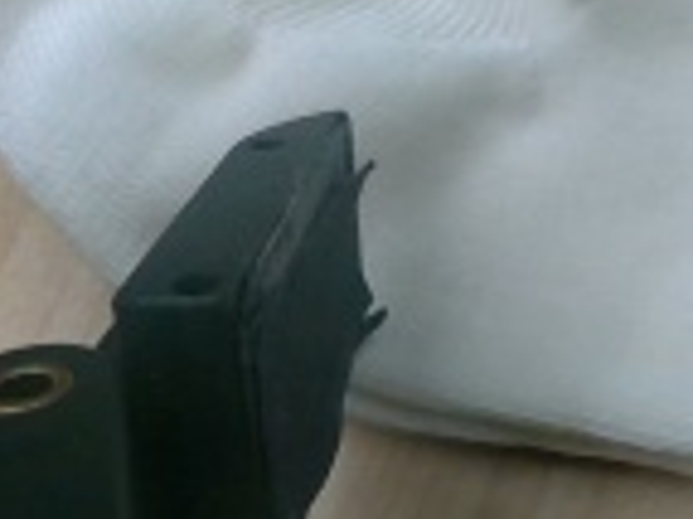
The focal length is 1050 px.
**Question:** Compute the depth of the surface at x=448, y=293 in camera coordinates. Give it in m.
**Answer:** 0.100 metres

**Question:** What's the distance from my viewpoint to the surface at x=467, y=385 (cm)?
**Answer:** 9.8 centimetres

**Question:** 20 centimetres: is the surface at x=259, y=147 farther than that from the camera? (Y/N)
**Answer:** N

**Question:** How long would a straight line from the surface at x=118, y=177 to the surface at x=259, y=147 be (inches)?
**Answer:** 0.9 inches

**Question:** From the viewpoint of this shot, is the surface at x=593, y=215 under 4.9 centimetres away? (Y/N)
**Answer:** N

